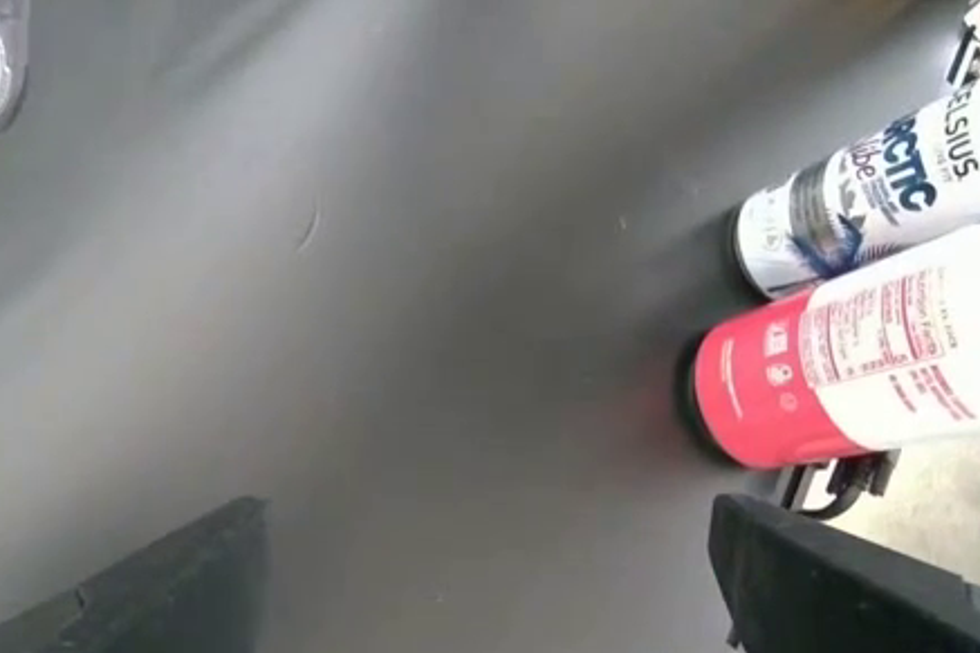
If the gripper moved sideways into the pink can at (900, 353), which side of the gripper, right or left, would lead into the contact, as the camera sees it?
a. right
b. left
a.

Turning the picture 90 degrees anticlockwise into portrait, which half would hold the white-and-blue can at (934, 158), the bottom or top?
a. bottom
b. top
b.

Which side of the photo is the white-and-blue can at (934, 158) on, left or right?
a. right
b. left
a.

